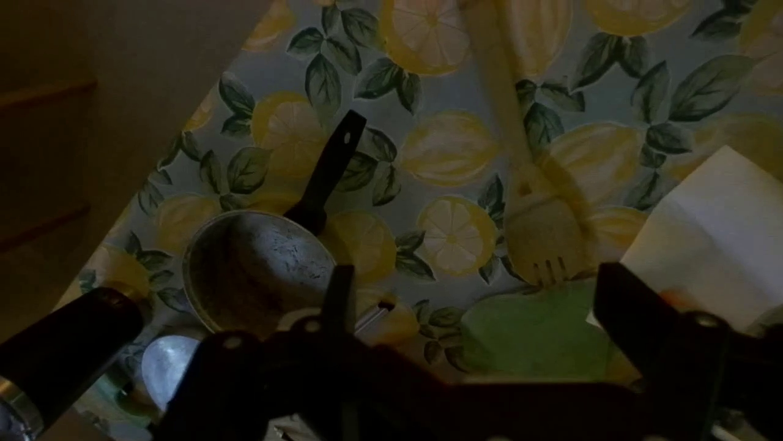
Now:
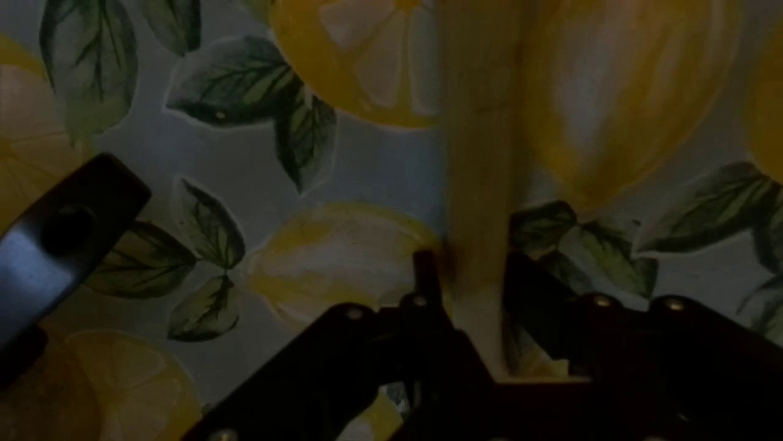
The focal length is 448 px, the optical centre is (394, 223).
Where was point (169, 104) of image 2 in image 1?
[354, 96]
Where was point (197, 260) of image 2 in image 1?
[377, 161]
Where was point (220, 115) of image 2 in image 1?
[375, 93]
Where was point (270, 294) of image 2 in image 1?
[412, 168]
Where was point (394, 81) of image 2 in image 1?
[437, 55]
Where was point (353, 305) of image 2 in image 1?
on the gripper
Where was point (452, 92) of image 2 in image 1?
[461, 51]
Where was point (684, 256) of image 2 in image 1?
[592, 86]
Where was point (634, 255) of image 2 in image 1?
[570, 92]
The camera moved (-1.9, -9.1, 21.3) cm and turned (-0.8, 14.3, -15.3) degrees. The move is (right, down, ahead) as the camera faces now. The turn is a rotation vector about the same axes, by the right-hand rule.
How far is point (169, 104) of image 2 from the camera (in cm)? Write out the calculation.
Same point in image 1: (354, 96)
Lens distortion: small
Corrected for the turn = (354, 96) rotated by (0.8, -14.3, 15.3) degrees = (276, 62)
Shift in x = 276 - 169 = 107 px
Pixels from centre = 276 - 394 = -118 px
Depth = (focal length × move right - pixels from centre × move ahead) / shift = (448 × (-1.9) - (-118) × 21.3) / 107 = (-851.2 - (-2513.4)) / 107 = 1662.2 / 107 = 15.5 cm
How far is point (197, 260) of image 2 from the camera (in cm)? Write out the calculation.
Same point in image 1: (377, 161)
Lens distortion: small
Corrected for the turn = (377, 161) rotated by (0.8, -14.3, 15.3) degrees = (282, 135)
Shift in y = 135 - 260 = -125 px
Pixels from centre = 135 - 223 = -88 px
Depth = (focal length × move down - pixels from centre × move ahead) / shift = (448 × (-9.1) - (-88) × 21.3) / (-125) = (-4076.8 - (-1874.4)) / (-125) = -2202.4 / (-125) = 17.6 cm
